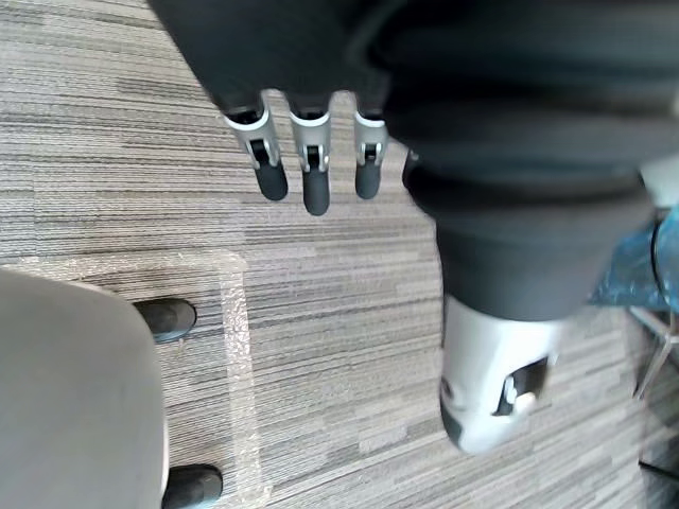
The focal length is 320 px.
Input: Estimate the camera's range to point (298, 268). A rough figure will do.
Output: 61 cm or so.
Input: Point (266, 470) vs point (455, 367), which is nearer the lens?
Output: point (455, 367)
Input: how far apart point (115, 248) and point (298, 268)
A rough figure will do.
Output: Estimated: 29 cm.
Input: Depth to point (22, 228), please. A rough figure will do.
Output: Looks like 44 cm.
